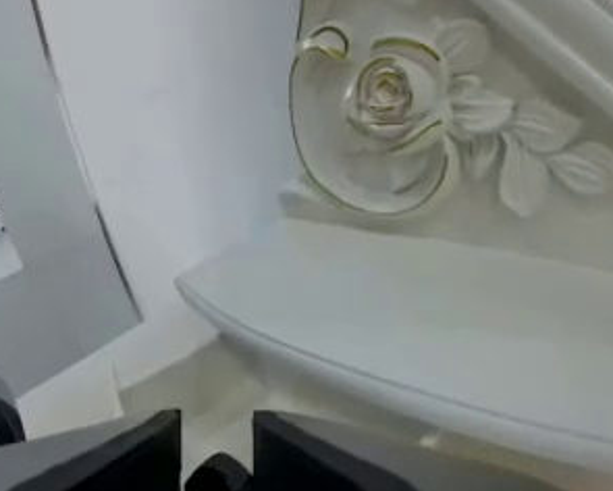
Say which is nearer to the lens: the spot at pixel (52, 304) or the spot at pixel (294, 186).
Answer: spot at pixel (294, 186)
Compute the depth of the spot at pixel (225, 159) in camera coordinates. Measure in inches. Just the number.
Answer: 13.9
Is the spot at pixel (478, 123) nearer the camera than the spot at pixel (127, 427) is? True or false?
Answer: false
